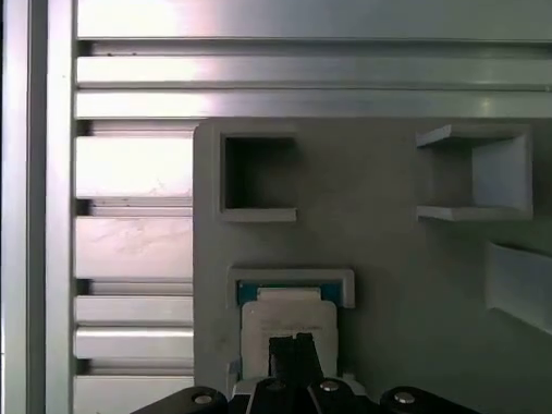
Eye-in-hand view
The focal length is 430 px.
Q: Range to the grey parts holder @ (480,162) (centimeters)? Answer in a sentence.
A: Relative to the camera, the grey parts holder @ (480,162) sits at a depth of 20.0cm.
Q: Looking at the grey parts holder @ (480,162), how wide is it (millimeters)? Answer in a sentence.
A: Width-wise, the grey parts holder @ (480,162) comes in at 48mm.
